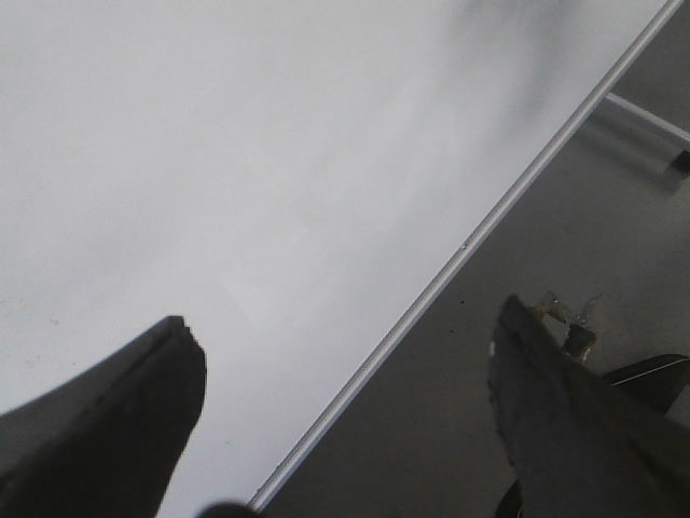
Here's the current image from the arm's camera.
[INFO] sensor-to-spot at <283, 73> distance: 327 mm
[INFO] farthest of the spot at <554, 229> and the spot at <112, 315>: The spot at <554, 229>
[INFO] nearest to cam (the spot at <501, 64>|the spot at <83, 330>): The spot at <83, 330>
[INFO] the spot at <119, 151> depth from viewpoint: 290 mm
